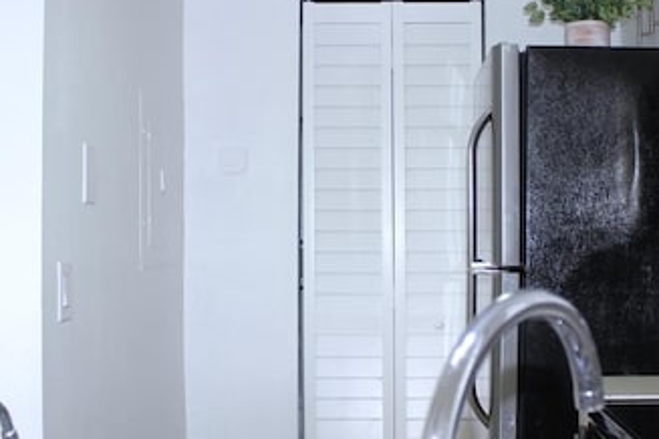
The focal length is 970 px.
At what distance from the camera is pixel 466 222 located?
300 cm

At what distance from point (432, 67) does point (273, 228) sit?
78 cm

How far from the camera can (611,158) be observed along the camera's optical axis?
7.71 feet

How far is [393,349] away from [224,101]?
1.04 metres

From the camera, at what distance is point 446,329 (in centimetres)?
332

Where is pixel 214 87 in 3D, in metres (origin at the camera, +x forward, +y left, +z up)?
(3.41, 0.40, 0.46)

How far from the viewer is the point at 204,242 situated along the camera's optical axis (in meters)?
3.40

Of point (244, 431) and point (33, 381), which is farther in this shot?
point (244, 431)

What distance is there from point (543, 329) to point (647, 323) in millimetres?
256

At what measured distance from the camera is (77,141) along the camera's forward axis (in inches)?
84.7

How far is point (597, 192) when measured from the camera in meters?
2.35

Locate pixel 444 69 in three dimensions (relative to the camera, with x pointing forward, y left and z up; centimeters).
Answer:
(334, -40, 52)

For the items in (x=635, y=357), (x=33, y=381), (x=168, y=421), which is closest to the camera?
(x=33, y=381)

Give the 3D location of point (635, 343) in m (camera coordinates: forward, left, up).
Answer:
(2.36, -0.75, -0.30)

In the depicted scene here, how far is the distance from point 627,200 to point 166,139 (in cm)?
148

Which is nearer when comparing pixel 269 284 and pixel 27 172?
pixel 27 172

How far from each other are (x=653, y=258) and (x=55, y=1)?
4.92ft

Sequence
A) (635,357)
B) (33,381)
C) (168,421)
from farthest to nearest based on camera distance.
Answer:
(168,421), (635,357), (33,381)

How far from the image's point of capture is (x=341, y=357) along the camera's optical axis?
3.35 meters

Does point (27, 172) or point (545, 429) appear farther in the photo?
point (545, 429)

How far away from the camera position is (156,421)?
9.61 feet

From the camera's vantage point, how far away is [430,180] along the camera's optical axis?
11.0 feet

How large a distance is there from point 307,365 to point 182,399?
0.43m
